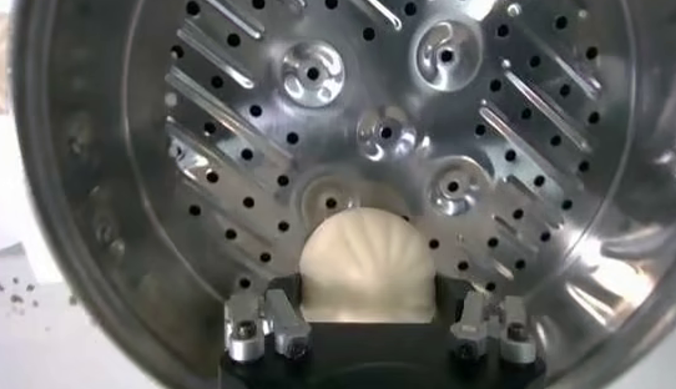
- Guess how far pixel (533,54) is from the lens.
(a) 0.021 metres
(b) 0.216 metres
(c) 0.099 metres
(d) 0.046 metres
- b
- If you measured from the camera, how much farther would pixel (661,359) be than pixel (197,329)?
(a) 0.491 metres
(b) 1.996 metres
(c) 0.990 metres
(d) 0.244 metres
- d
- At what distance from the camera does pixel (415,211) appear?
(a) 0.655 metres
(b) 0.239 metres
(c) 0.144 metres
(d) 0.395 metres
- b
